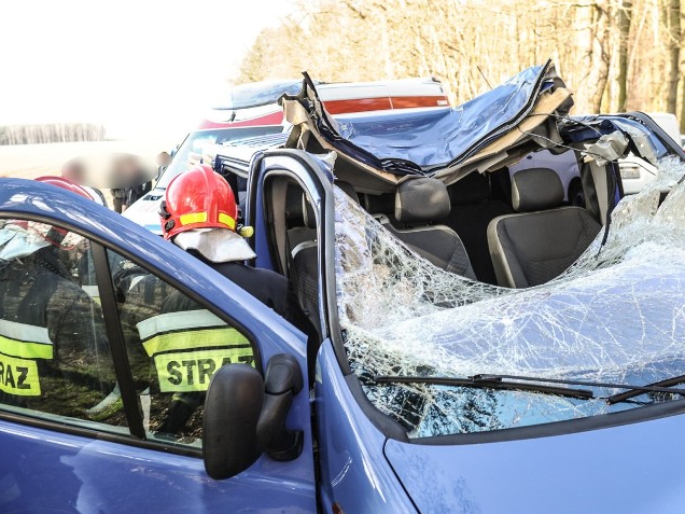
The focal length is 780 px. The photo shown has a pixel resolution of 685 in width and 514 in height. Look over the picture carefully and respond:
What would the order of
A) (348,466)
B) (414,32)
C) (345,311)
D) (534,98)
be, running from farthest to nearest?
(414,32), (534,98), (345,311), (348,466)

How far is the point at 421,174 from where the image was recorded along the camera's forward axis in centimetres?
403

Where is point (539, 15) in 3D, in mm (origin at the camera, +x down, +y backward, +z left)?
(-4611, -14802, -3757)

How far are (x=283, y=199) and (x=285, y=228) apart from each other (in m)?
0.16

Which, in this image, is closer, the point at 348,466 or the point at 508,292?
the point at 348,466

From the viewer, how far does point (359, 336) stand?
2.30m

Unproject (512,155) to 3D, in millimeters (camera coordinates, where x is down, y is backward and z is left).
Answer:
(-560, -4295, -939)

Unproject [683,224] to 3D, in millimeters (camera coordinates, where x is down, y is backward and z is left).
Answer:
(-138, -3321, -1460)

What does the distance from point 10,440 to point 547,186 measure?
3.22 metres

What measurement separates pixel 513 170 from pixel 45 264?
3.16 m

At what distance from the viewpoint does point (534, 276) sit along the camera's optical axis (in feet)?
13.8

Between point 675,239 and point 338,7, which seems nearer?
point 675,239

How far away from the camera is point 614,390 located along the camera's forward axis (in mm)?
2012

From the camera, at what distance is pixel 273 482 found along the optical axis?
2.08 m

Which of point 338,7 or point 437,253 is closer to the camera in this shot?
point 437,253

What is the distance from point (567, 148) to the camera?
13.3 feet

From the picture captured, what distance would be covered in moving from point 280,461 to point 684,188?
7.48 ft

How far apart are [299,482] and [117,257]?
0.79 metres

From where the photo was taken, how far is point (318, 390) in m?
2.16

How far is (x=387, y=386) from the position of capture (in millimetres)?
2124

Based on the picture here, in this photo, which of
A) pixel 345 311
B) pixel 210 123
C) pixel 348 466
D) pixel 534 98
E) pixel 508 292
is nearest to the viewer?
pixel 348 466

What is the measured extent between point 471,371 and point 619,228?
1.90 meters

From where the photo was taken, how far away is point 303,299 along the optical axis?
312cm
